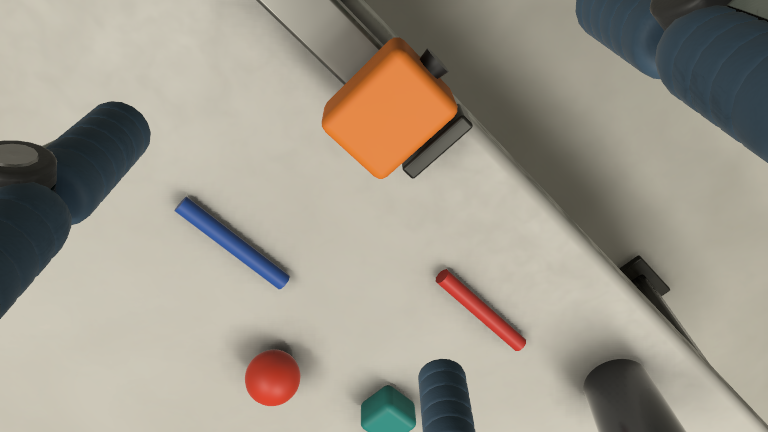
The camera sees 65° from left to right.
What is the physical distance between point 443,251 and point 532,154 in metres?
0.869

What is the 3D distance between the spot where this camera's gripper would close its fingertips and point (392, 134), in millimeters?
284

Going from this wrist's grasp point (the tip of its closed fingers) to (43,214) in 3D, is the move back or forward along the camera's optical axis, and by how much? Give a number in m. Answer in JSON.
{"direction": "back", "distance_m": 0.057}

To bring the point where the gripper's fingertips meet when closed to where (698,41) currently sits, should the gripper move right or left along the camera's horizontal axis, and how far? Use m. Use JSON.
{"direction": "right", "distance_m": 0.046}

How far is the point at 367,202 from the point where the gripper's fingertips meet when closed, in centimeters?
41.9

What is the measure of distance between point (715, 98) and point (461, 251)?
1.755 feet

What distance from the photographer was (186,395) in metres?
0.703

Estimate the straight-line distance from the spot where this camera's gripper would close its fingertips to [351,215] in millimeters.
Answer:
426

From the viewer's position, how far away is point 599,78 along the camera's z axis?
4.360 feet

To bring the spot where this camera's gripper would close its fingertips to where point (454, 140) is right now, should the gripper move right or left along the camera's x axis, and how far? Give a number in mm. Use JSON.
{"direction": "right", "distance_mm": 58}

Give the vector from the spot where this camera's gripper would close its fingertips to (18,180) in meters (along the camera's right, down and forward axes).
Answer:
(-0.070, 0.000, -0.054)

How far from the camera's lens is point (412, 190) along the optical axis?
22.84 inches

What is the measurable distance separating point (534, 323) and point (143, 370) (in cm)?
44.5

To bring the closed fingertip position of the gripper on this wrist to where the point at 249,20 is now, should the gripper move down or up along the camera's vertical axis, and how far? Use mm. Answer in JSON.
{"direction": "up", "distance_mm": 156}

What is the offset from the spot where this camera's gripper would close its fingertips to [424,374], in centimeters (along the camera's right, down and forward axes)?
(1.2, 5.9, 2.9)

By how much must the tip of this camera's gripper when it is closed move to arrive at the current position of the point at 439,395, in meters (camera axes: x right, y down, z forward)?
(0.016, 0.062, 0.018)

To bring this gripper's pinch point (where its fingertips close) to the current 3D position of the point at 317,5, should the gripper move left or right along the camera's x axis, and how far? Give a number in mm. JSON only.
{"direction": "left", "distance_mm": 53}

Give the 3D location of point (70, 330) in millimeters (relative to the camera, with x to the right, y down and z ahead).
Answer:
(-341, 125, 652)

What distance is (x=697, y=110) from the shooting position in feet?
0.310

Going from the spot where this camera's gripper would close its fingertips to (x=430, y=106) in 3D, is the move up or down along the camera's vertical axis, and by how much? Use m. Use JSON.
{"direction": "up", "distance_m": 0.073}
